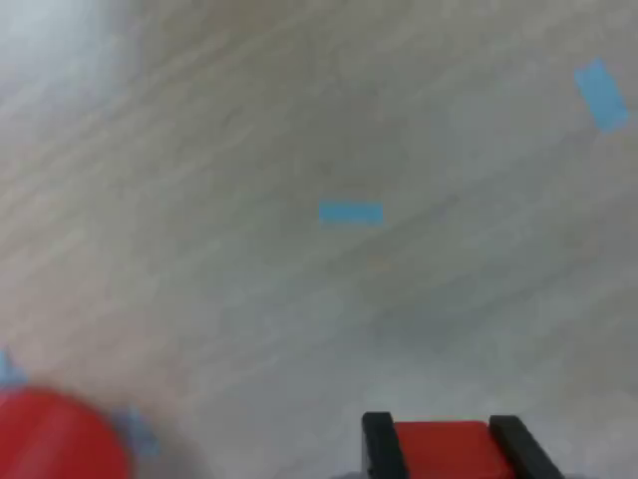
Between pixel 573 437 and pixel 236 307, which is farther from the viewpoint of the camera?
pixel 573 437

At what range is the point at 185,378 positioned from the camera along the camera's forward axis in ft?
0.793

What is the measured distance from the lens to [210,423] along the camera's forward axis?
0.249m

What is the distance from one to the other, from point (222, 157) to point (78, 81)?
53mm

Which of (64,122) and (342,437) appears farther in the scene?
(342,437)

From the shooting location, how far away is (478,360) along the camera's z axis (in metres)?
0.241

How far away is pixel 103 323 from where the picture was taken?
0.233 metres

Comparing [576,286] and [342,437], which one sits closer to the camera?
[576,286]

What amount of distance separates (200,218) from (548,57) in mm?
130

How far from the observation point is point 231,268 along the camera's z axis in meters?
0.226

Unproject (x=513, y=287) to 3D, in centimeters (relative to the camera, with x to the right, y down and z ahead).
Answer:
(7.4, 1.7, 23.0)

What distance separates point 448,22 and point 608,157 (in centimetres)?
7.4

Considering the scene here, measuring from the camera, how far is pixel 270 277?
228 mm

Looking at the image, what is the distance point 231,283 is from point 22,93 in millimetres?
96

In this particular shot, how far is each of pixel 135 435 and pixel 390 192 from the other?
14.3 cm

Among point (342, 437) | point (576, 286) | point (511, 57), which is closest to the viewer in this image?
point (511, 57)

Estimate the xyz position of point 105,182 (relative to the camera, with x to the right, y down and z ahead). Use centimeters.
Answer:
(-7.5, -2.1, 21.5)

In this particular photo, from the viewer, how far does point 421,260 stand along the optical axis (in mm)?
226

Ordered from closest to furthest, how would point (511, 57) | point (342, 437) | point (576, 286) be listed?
point (511, 57)
point (576, 286)
point (342, 437)

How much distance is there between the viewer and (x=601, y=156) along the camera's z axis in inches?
8.41

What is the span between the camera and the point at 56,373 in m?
0.240

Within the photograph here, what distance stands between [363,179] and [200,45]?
0.070 meters

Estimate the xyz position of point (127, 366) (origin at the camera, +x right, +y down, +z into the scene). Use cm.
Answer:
(-7.5, 4.9, 24.0)
